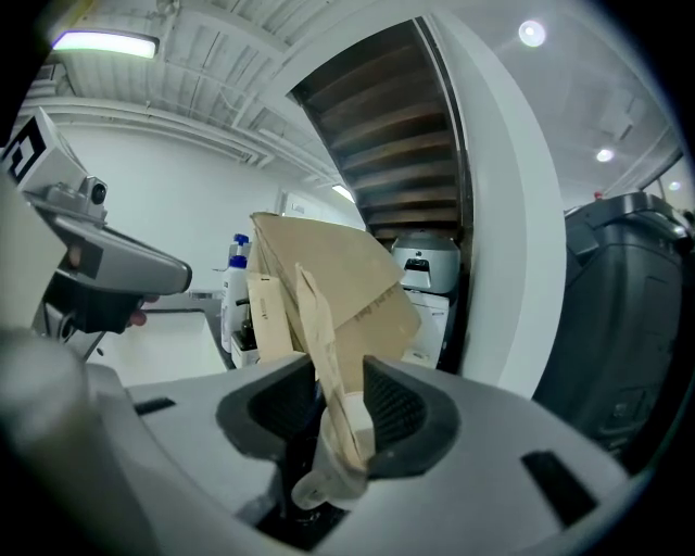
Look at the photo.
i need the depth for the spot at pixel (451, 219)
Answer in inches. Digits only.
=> 61.6
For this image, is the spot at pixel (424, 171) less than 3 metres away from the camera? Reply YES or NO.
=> YES
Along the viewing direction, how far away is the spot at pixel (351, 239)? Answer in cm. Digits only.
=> 50.4
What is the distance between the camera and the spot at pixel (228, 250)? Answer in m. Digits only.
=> 2.105
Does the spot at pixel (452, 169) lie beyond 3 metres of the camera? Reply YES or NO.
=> NO
